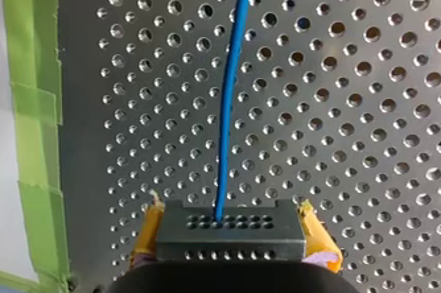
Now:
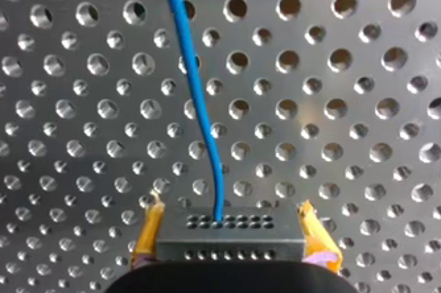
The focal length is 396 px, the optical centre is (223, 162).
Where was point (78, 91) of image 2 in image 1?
[211, 93]
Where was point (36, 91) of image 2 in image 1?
[183, 88]
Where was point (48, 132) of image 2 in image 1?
[182, 115]
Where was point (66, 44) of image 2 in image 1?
[213, 63]
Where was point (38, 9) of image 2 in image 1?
[203, 39]
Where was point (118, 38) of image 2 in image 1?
[248, 66]
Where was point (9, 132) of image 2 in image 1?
[156, 111]
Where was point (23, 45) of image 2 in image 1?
[184, 58]
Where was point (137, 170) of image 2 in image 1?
[235, 151]
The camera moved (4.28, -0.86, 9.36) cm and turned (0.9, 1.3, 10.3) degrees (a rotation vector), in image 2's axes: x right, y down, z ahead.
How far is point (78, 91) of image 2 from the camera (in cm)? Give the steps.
Same point in image 1: (211, 93)
Lens distortion: small
Corrected for the turn = (211, 93) rotated by (-0.9, -1.3, -10.3) degrees = (191, 103)
Parallax in x = 191 − 78 = 113 px
Pixels from centre = 191 − 223 = -32 px
Depth = (focal length × move right − pixels from centre × move ahead) / parallax = (396 × 4.28 − (-32) × 9.36) / 113 = (1694.88 − (-299.52)) / 113 = 1994.4 / 113 = 17.6 cm
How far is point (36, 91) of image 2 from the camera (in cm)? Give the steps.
Same point in image 1: (183, 88)
Lens distortion: small
Corrected for the turn = (183, 88) rotated by (-0.9, -1.3, -10.3) degrees = (162, 103)
Parallax in x = 162 − 36 = 126 px
Pixels from centre = 162 − 223 = -61 px
Depth = (focal length × move right − pixels from centre × move ahead) / parallax = (396 × 4.28 − (-61) × 9.36) / 126 = (1694.88 − (-570.96)) / 126 = 2265.84 / 126 = 18.0 cm
